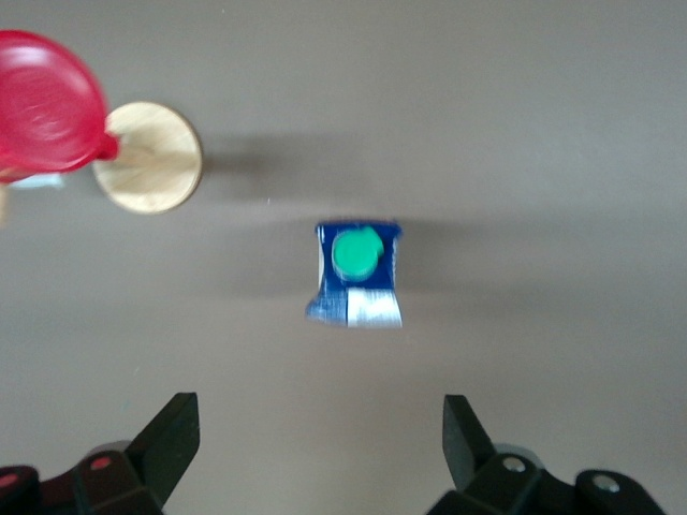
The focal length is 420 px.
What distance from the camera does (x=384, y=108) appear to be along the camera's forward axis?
457 millimetres

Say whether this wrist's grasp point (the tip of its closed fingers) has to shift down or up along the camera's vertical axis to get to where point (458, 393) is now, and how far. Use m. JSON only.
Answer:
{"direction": "down", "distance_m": 0.098}

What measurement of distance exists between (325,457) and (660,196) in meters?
0.502

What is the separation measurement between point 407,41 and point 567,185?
0.783ft

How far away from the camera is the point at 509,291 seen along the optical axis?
1.595ft

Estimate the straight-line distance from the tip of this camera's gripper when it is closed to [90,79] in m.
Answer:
0.200

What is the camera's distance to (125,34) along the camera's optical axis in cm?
44.9

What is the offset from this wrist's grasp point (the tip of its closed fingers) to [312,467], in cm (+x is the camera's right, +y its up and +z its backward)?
(-3.3, -19.8, -36.0)

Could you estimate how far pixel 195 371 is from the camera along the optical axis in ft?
1.662

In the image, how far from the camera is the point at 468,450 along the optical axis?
11.6 cm

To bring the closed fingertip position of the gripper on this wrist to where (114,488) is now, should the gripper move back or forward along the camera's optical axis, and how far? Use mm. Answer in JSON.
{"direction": "back", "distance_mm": 72}

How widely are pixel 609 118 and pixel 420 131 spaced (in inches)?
8.22

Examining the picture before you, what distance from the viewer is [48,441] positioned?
523mm

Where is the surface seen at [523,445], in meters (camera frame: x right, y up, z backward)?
(0.220, -0.229, -0.515)

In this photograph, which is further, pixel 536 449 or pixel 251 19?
pixel 536 449

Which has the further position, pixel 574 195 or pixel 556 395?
pixel 556 395

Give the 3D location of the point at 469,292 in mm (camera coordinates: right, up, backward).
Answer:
(144, -35, -487)

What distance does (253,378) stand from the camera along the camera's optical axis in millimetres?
507

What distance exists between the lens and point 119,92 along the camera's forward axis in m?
0.458

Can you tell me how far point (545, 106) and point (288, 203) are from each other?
11.99 inches

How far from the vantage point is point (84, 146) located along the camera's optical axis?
20.9 cm

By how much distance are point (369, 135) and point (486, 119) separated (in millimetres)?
130

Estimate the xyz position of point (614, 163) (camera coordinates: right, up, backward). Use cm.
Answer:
(30.0, 11.1, -46.2)

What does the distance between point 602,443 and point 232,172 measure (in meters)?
0.557

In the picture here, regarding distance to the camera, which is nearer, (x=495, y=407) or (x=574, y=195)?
(x=574, y=195)
